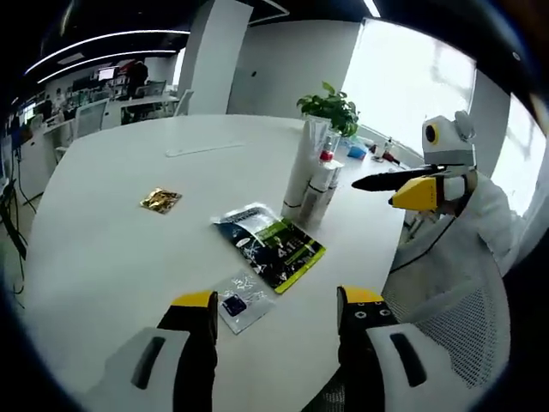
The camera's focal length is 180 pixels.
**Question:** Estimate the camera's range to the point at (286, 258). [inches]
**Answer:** 10.1 in

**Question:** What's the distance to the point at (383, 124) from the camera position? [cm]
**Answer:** 192.5 cm

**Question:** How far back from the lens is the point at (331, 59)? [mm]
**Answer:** 1953 mm

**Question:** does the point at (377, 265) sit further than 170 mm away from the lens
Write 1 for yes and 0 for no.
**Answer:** 1

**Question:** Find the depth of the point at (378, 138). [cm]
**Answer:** 197.6 cm

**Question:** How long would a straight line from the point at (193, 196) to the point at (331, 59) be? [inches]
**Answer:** 112.3 in

